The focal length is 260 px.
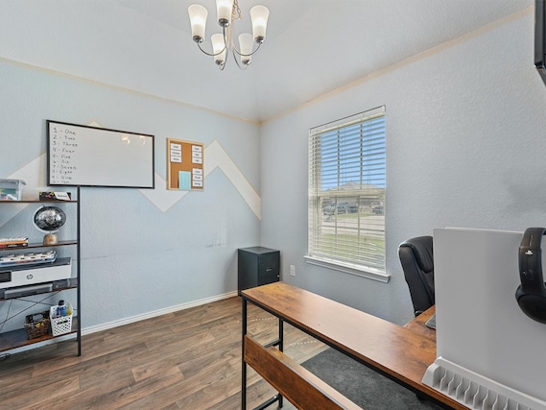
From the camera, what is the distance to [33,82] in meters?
2.14

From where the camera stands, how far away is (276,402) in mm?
1645

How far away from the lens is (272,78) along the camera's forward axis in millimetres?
2951

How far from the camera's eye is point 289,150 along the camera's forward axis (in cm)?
331

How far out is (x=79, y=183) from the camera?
2.34m

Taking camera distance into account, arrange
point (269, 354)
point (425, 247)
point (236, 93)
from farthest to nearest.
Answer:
1. point (236, 93)
2. point (425, 247)
3. point (269, 354)

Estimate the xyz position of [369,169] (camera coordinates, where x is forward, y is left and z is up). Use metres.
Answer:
(2.51, -0.92, 0.34)

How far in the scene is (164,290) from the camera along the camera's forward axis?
288 cm

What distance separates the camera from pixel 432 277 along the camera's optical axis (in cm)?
167

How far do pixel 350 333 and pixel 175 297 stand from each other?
2.54 m

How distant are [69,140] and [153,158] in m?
0.74

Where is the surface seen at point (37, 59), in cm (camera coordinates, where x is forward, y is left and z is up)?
(211, 201, 125)

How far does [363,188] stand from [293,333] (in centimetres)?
157

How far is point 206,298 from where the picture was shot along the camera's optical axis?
3206mm

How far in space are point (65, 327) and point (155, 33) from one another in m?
2.65

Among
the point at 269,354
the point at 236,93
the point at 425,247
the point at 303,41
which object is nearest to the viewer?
the point at 269,354

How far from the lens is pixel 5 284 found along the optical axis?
1.80 m

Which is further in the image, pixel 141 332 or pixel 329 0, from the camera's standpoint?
pixel 141 332

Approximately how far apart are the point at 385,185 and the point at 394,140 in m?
0.40

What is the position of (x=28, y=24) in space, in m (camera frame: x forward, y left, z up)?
(1.93, 1.92, 1.42)

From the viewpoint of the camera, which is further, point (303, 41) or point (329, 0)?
point (303, 41)

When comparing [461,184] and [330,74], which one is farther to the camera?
[330,74]

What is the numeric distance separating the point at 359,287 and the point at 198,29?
2.50m
